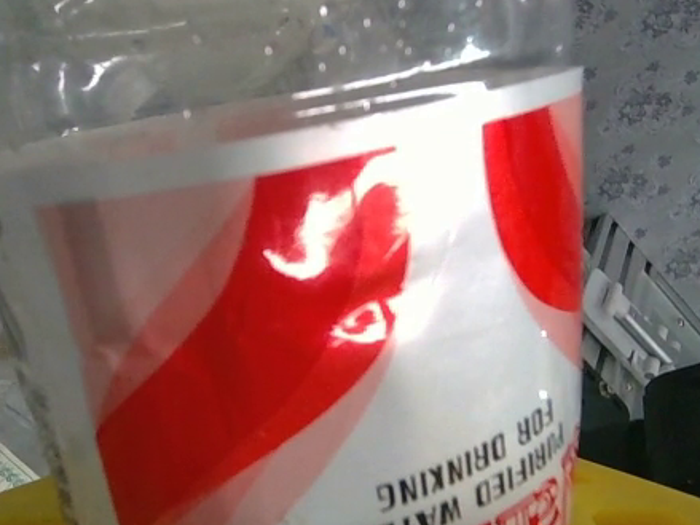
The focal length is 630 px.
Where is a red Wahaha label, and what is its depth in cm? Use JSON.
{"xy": [303, 334], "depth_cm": 5.1}
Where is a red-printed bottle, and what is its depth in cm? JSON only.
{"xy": [385, 134], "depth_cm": 5.1}
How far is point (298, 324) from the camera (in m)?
0.051
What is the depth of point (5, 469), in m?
0.216
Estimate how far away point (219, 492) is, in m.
0.052
